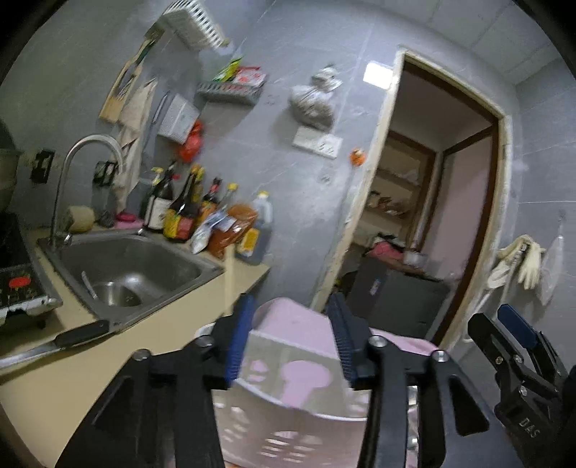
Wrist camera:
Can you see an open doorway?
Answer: Yep.
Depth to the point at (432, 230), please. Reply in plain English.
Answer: The point at (432, 230) appears at a camera distance of 1.657 metres.
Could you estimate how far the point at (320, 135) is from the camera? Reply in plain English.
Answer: The distance from the camera to the point at (320, 135) is 0.767 metres.
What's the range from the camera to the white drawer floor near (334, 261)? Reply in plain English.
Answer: I can't find the white drawer floor in this picture.
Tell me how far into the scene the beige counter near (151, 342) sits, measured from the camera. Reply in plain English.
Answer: The camera is separated from the beige counter near (151, 342) by 0.240 metres.
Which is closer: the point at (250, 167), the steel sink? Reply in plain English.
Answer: Measured from the camera, the closer of the point at (250, 167) and the steel sink is the steel sink.
